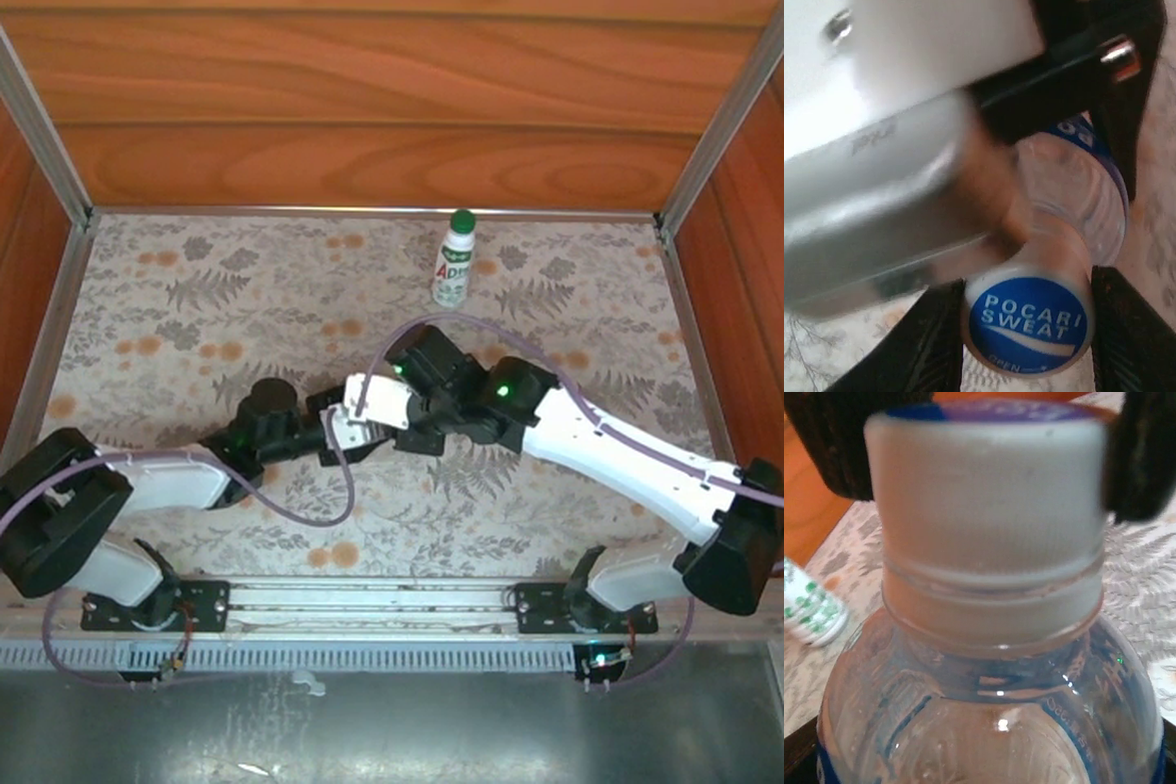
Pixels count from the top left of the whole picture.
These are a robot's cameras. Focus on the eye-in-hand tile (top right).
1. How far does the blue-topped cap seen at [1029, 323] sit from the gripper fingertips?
0.016 metres
